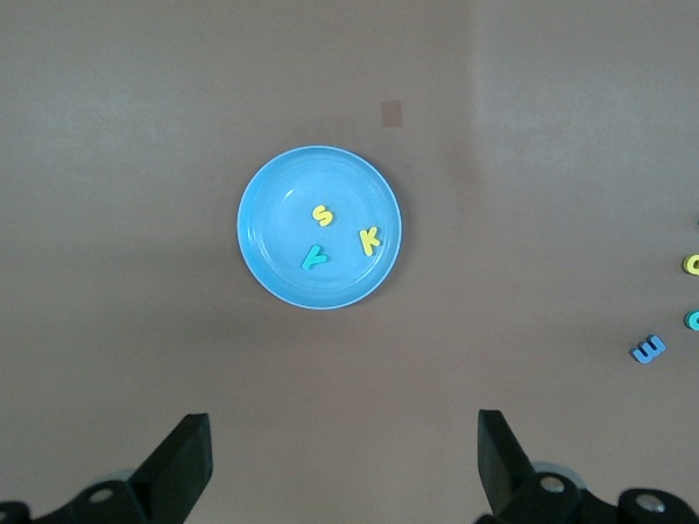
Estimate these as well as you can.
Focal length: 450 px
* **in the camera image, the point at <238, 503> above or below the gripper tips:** below
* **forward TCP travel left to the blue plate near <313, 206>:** 40 centimeters
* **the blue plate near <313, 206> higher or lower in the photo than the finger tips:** higher
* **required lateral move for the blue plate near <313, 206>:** left
